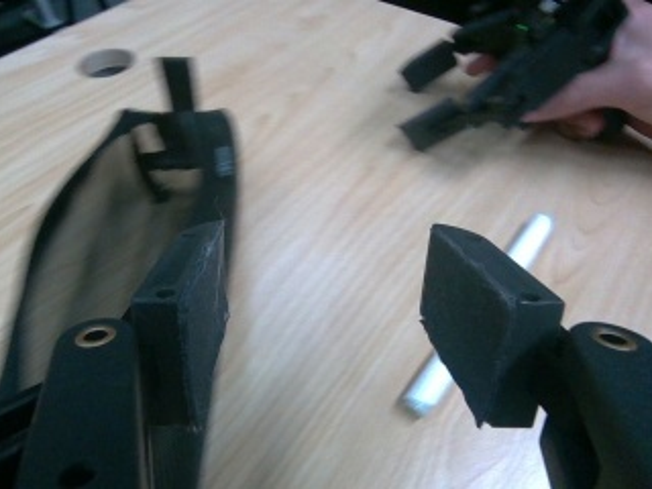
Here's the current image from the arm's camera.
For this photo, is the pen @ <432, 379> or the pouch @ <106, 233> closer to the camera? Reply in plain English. In the depth comparison of the pen @ <432, 379> and the pouch @ <106, 233>, the closer one is the pen.
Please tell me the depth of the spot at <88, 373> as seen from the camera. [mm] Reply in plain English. The camera sees the spot at <88, 373> at a depth of 59 mm.
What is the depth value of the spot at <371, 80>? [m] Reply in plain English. Seen from the camera, the spot at <371, 80> lies at a depth of 0.371 m.
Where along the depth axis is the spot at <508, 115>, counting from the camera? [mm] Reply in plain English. The distance between the lens and the spot at <508, 115> is 268 mm.
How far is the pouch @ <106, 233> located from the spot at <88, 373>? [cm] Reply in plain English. Measured point to point, the pouch @ <106, 233> and the spot at <88, 373> are 22.1 cm apart.
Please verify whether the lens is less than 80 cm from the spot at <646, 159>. Yes
